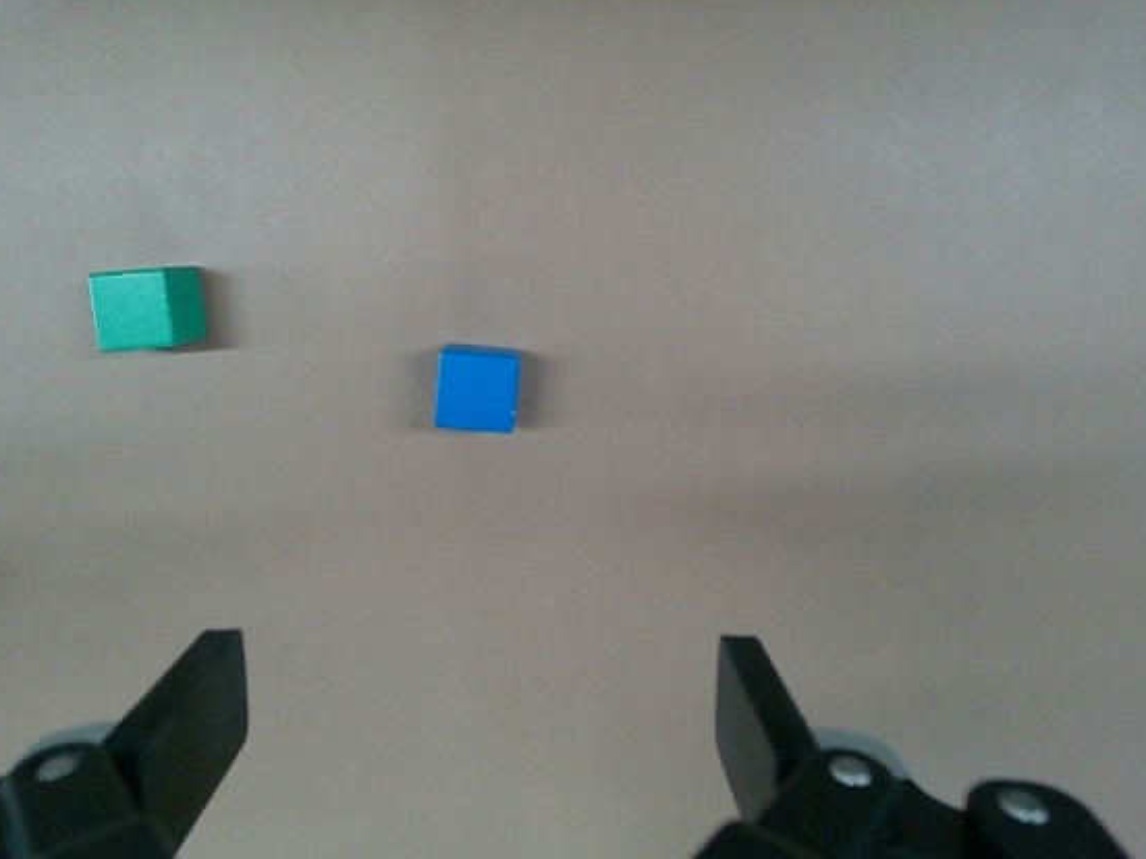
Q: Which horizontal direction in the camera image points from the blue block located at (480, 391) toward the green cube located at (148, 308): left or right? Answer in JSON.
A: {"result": "left"}
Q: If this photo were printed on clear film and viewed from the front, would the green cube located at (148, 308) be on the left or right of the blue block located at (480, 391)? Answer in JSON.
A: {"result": "left"}
